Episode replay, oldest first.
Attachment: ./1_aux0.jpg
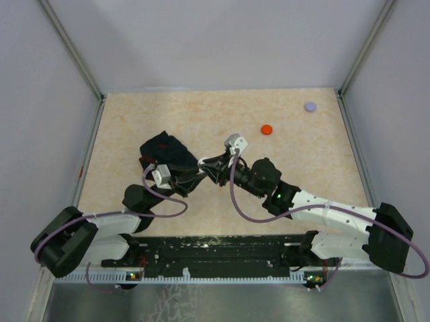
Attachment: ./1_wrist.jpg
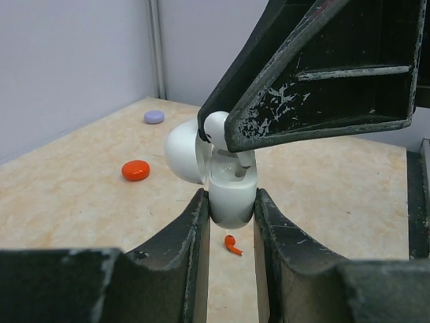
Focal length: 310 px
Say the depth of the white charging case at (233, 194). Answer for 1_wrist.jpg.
Roughly 120 mm.
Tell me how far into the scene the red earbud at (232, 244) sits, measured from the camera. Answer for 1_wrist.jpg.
Roughly 410 mm.
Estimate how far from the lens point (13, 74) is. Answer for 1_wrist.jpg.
Roughly 590 mm.
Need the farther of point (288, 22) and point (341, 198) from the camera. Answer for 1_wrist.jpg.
Point (341, 198).
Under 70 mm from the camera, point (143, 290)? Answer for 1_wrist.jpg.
Yep.
